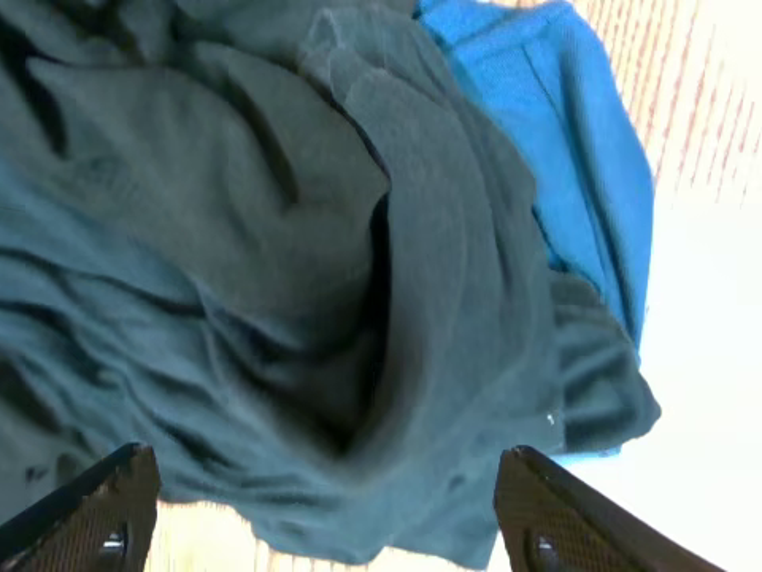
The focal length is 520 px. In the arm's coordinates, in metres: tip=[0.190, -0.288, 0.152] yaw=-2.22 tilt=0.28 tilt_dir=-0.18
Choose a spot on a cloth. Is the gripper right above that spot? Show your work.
Cloth: at (191, 193)
Where the gripper would land: (352, 364)
Offset right in the picture ≈ -0.043 m
Offset up in the picture ≈ 0.050 m
Picture right, in the arm's axes = (cos(yaw), sin(yaw)) = (cos(-2.22), sin(-2.22)) = (-0.605, -0.797)
Picture up, in the arm's axes = (-sin(yaw), cos(yaw)) = (0.797, -0.605)
Move = offset right · picture right + offset up · picture up = -0.043 · (-0.605, -0.797) + 0.050 · (0.797, -0.605) = (0.066, 0.004) m
Target = tip + move = (0.190, -0.288) + (0.066, 0.004) = (0.256, -0.284) m
Length of the move = √(0.066² + 0.004²) = 0.066 m
Lined up (within 0.02 m)? 0.066 ≥ 0.02, so no
